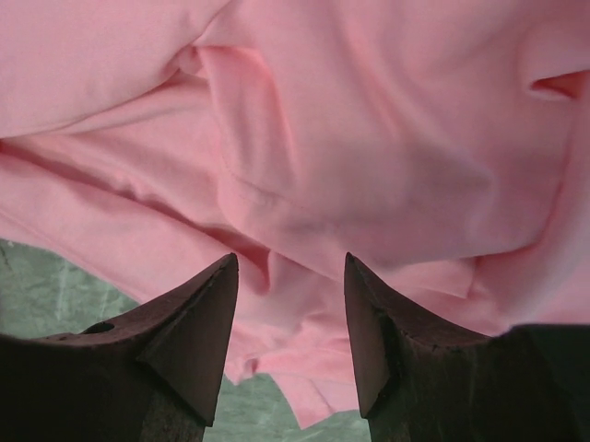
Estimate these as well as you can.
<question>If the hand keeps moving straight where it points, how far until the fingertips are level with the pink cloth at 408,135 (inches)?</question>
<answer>1.8in.</answer>
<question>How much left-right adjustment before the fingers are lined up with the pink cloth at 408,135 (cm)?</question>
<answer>5.1cm right.</answer>
